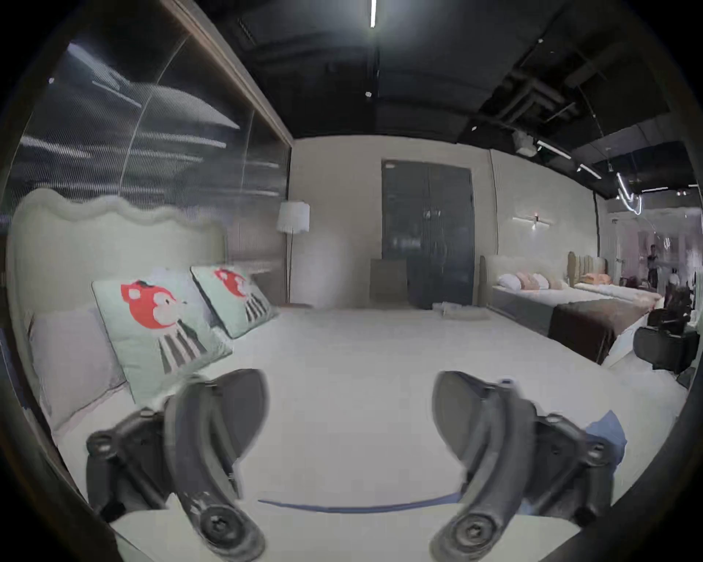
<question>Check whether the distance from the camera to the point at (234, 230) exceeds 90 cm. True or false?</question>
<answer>true</answer>
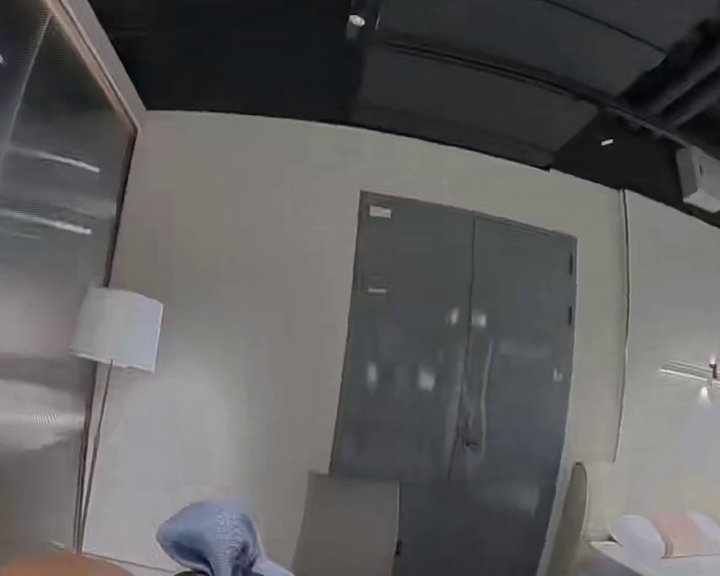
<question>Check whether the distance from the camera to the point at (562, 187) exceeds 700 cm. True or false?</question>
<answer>false</answer>
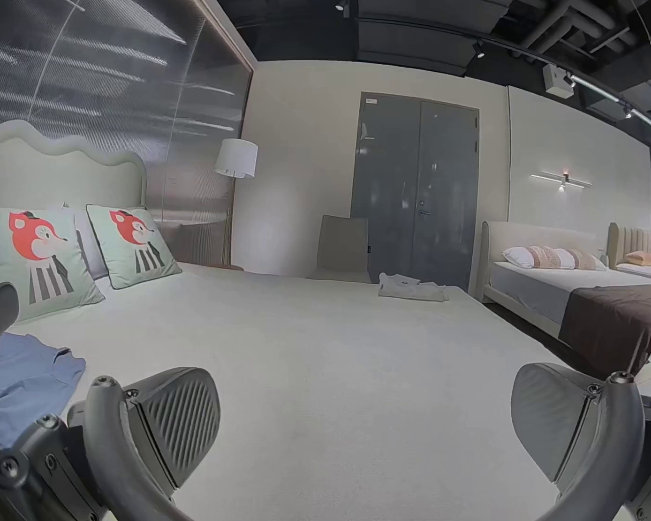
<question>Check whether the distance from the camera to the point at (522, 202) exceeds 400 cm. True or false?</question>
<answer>false</answer>
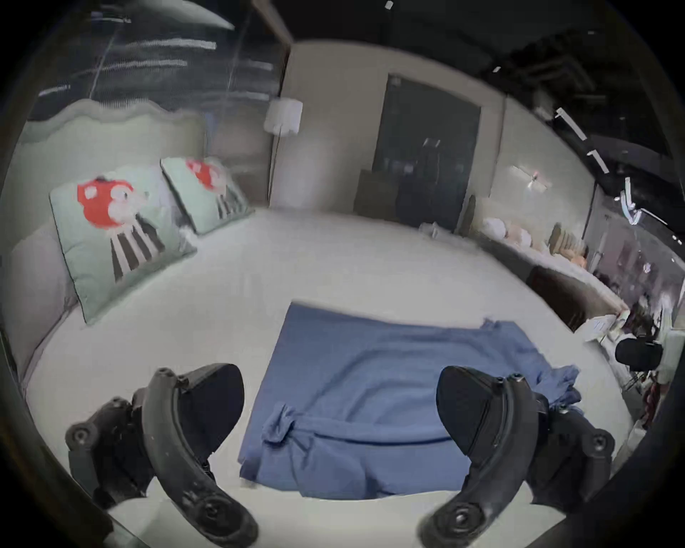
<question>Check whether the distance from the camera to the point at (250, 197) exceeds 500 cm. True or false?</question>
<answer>false</answer>
